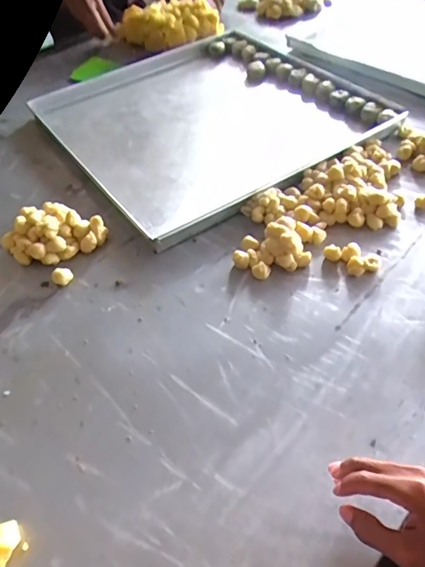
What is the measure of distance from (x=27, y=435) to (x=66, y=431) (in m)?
0.04

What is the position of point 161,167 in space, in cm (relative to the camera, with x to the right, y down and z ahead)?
(-8.3, -18.7, 73.4)

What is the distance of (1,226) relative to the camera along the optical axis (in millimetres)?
675

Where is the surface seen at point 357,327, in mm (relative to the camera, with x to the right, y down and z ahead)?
(165, 50, 516)

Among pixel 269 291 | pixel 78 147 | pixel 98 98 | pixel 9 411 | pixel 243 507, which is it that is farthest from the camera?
pixel 98 98

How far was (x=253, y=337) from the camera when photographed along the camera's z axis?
0.52m

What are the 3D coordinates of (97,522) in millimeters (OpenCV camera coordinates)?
(-103, 213, 404)

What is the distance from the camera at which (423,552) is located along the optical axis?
1.051ft

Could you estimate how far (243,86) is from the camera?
0.87 metres

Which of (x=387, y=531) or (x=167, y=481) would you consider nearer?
(x=387, y=531)

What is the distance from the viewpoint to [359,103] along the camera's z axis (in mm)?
795

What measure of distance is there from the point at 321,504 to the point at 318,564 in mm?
47

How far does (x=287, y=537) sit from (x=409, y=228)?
42.8 cm

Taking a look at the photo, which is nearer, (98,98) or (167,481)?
(167,481)

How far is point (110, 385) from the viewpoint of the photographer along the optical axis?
1.613ft

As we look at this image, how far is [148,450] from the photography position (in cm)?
44.3

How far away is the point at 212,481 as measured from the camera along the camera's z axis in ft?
1.38

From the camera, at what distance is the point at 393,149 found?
726mm

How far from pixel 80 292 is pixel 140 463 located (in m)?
0.24

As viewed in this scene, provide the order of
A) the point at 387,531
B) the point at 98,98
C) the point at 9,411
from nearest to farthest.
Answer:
the point at 387,531
the point at 9,411
the point at 98,98

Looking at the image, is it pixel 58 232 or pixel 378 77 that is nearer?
pixel 58 232

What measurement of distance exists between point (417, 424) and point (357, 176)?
1.231 feet

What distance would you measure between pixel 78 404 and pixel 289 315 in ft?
0.84
